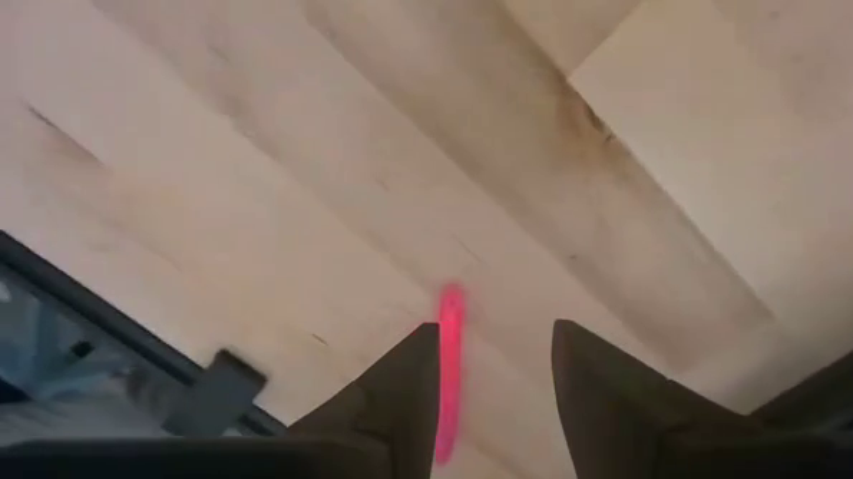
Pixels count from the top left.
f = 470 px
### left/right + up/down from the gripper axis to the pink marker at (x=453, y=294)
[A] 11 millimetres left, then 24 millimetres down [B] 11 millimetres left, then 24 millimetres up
[A]

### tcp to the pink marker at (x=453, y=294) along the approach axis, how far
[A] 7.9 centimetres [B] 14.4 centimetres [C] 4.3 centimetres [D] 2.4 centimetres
[A]

